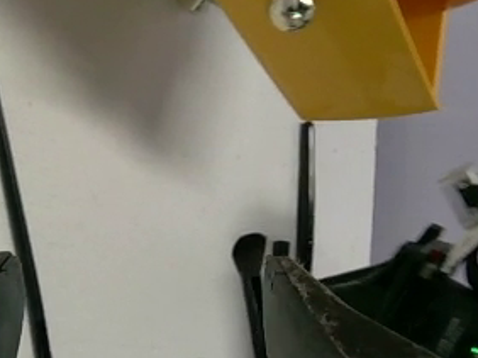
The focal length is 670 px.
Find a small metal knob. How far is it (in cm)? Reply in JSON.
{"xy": [292, 9], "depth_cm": 28.9}
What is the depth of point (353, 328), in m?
0.10
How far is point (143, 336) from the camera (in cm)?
42.9
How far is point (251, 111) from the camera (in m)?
0.55
